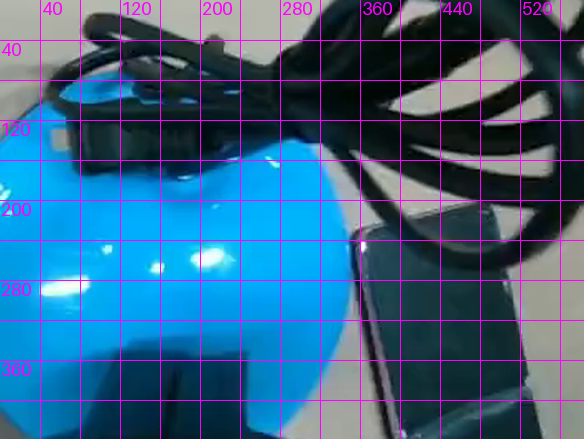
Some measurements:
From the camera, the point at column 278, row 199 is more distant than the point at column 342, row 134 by 12 centimeters.
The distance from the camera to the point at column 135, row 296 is 21 centimeters.
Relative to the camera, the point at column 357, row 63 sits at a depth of 11 centimeters.
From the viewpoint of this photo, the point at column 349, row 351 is 26 centimeters away.
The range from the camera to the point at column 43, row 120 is 19 centimeters.
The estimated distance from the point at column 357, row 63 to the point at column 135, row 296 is 13 centimeters.
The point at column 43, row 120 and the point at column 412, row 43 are 13 centimeters apart.
